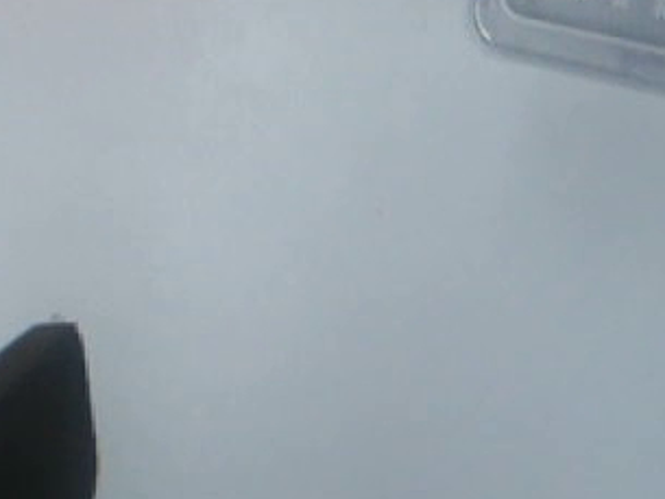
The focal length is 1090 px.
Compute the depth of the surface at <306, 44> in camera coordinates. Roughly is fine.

Somewhere near 31 cm.

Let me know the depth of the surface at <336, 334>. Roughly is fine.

Roughly 33 cm from the viewpoint.

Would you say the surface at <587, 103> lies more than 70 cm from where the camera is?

No

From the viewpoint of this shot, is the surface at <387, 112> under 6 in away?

No

